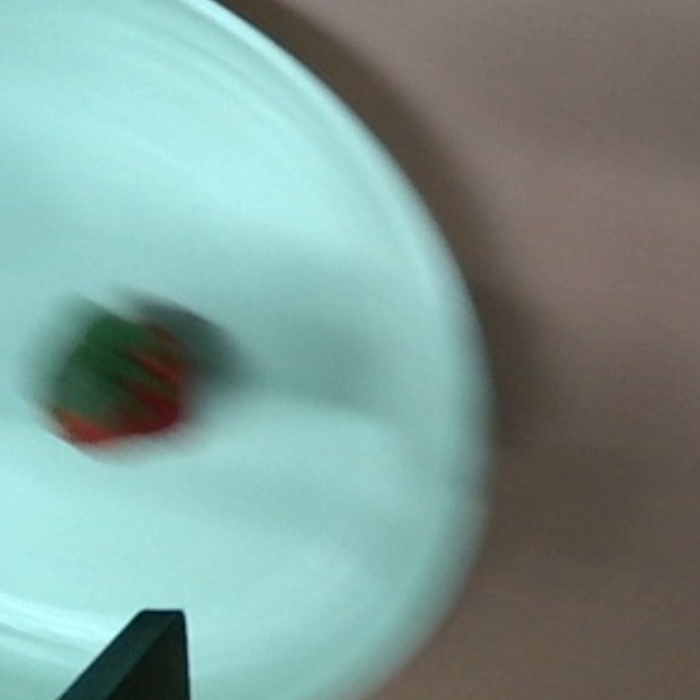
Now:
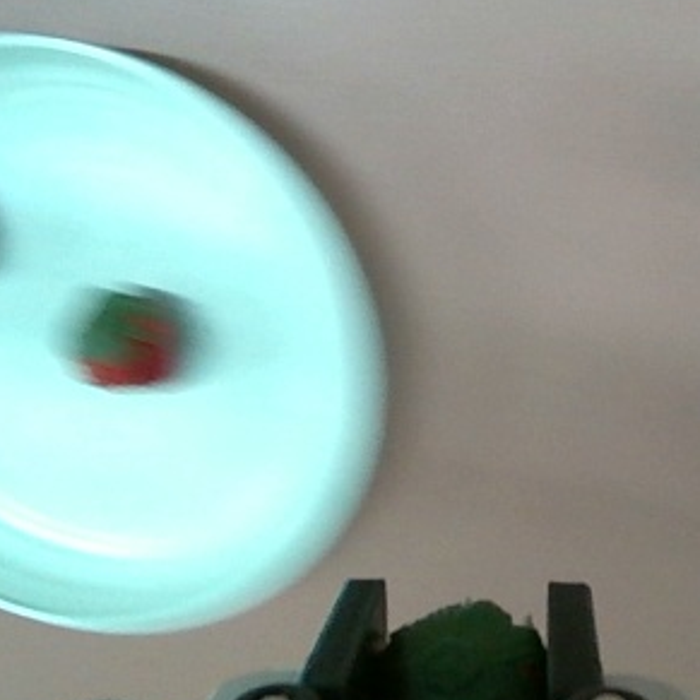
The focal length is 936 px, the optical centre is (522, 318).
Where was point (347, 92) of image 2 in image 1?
[473, 32]
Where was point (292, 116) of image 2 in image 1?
[386, 64]
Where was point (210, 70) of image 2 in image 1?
out of view
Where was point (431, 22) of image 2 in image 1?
out of view
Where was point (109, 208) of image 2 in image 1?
[105, 186]
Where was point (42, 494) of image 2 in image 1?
[1, 573]
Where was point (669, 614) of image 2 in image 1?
out of view
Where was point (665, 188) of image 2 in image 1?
out of view
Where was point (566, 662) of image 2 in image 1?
on the gripper
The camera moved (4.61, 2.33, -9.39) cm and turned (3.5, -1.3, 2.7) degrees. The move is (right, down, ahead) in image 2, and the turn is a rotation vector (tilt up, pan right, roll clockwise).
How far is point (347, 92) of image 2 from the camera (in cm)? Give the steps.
In image 1: (473, 32)
Lens distortion: small
Corrected for the turn = (473, 32) rotated by (-3.5, 1.3, -2.7) degrees = (483, 96)
Disparity in x = 483 - 347 = 136 px
Pixels from centre = 483 - 522 = -39 px
Depth = (focal length * move right - pixels from centre * move ahead) / disparity = (936 * 4.61 - (-39) * (-9.39)) / 136 = (4314.96 - 366.21) / 136 = 3948.75 / 136 = 29.0 cm
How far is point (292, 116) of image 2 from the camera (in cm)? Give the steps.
In image 1: (386, 64)
Lens distortion: small
Corrected for the turn = (386, 64) rotated by (-3.5, 1.3, -2.7) degrees = (399, 131)
Disparity in x = 399 - 292 = 107 px
Pixels from centre = 399 - 522 = -123 px
Depth = (focal length * move right - pixels from centre * move ahead) / disparity = (936 * 4.61 - (-123) * (-9.39)) / 107 = (4314.96 - 1154.97) / 107 = 3159.99 / 107 = 29.5 cm
